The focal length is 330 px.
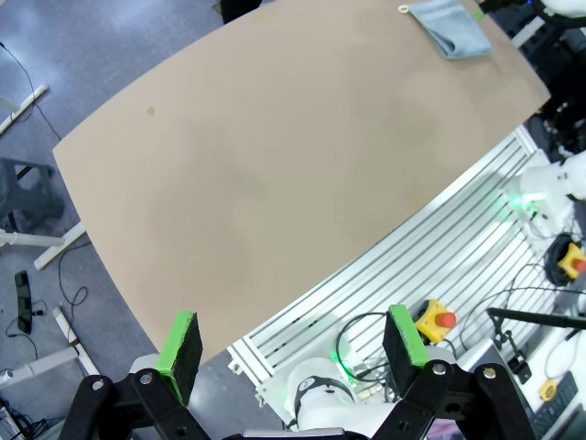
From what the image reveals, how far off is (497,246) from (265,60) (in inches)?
29.65

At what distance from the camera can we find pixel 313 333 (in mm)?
747

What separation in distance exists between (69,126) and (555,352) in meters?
2.403

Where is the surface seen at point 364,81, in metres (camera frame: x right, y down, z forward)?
(0.159, -0.318, 0.668)

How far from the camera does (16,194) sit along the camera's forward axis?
114.3cm

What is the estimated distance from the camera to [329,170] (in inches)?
25.41

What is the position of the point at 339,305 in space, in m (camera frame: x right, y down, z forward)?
(0.110, 0.184, 0.755)

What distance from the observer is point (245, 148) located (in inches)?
25.36

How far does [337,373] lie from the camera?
0.672 meters

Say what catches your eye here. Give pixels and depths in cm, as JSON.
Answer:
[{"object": "emergency stop button", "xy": [438, 322], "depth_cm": 68.4}, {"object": "towel", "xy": [450, 25], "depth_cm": 67.5}]

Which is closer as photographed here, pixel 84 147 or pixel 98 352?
pixel 84 147

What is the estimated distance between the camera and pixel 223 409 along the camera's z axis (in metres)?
1.410

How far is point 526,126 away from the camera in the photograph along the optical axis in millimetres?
1634

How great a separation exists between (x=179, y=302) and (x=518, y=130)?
103.5cm

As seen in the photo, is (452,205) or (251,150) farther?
(452,205)

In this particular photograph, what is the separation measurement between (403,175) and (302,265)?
0.900 ft

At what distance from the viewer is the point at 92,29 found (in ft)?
5.265

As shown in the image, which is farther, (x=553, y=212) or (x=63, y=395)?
(x=63, y=395)
